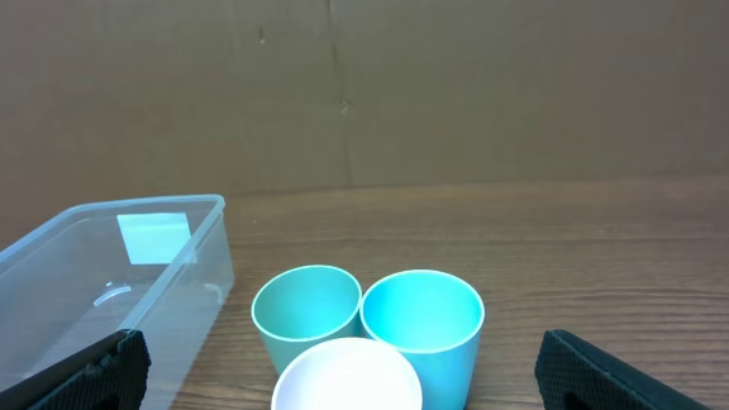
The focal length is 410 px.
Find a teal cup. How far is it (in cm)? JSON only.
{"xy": [423, 313], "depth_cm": 29.6}
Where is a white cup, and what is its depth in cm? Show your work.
Position in the image: (347, 390)
Opposite edges: (276, 385), (419, 385)
Size in pixels = 419 − 276 = 143 px
True size ≈ 7.4 cm
Distance from the camera = focal length × true size / size in pixels = 410 × 7.4 / 143 = 21.2 cm
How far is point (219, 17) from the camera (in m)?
0.552
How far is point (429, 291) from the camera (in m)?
0.290
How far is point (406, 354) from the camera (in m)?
0.227
